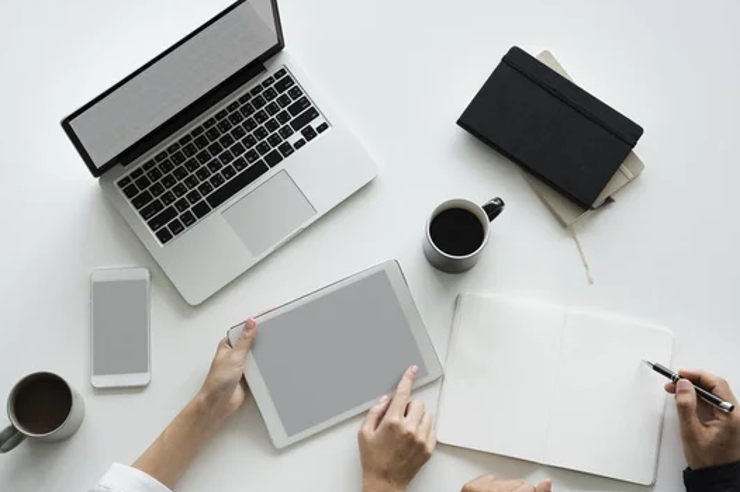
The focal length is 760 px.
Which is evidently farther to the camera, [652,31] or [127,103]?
[652,31]

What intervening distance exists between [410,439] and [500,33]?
678mm

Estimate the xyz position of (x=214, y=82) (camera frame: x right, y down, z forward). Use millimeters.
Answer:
(-235, -248, 1146)

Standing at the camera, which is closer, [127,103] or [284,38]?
[127,103]

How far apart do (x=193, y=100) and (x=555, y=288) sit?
0.63 m

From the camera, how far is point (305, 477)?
114cm

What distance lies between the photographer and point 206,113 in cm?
118

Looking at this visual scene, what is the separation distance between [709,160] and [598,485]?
0.55 meters

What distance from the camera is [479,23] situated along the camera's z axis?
4.19ft

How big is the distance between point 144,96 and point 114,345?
1.24 feet

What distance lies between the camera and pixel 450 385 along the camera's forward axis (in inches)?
45.6

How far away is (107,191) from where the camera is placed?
1.15 meters

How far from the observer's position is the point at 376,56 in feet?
4.12

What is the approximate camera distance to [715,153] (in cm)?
125

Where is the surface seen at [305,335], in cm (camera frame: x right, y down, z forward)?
(-10, 14, 115)

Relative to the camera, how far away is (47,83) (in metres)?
1.22

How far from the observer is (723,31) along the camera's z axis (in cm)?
128

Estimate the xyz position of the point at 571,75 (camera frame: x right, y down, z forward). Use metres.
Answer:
(0.34, -0.29, 1.28)

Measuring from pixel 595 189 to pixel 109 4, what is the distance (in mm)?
844

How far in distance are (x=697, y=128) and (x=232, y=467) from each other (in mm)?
914
